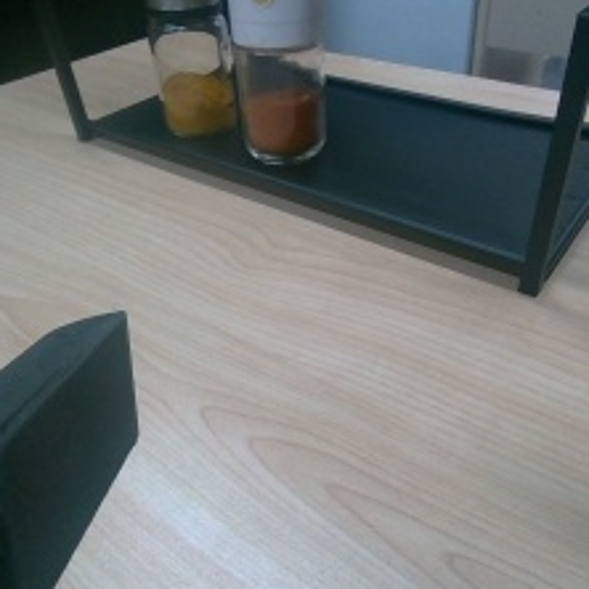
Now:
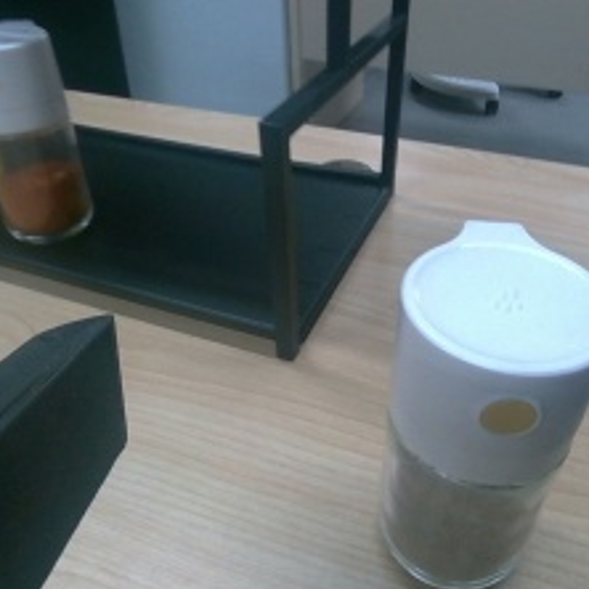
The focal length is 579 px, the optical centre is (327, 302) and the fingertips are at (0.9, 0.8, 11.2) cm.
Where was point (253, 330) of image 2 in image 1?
[495, 261]
